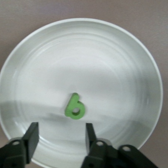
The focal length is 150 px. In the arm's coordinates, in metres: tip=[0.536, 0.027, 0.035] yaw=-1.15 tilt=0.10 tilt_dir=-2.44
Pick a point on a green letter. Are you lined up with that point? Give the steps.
Green letter: pixel (75, 106)
Spot straight below the gripper: (63, 115)
Gap right in the image ≈ 0.015 m
Gap up in the image ≈ 0.016 m
Image right, in the arm's axes = (cos(yaw), sin(yaw)) = (cos(-1.15), sin(-1.15)) = (0.408, -0.913)
Image up, in the arm's axes = (-sin(yaw), cos(yaw)) = (0.913, 0.408)
Move = gap right × image right + gap up × image up = 0.015 × (0.408, -0.913) + 0.016 × (0.913, 0.408) = (0.021, -0.007) m
New position = tip + move = (0.536, 0.027) + (0.021, -0.007) = (0.557, 0.020) m
Distance to move = √(0.021² + (-0.007)²) = 0.022 m
Lined up (within 0.02 m)? 0.022 ≥ 0.02, so no
